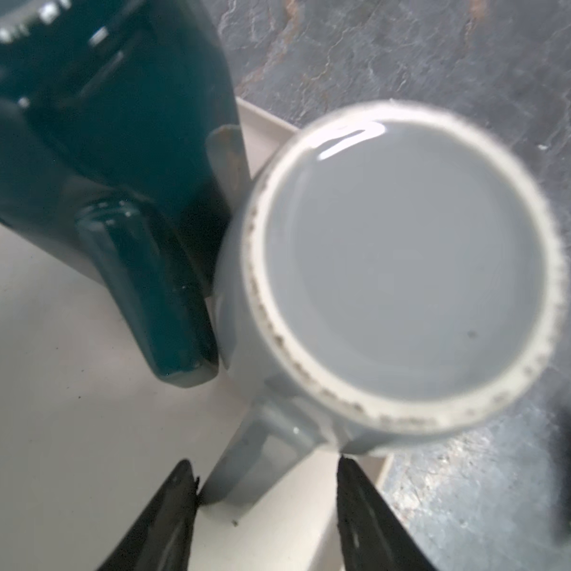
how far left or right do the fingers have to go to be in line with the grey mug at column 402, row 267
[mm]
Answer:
Right 24 mm.
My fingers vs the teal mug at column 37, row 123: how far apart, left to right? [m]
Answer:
Left 0.037 m.
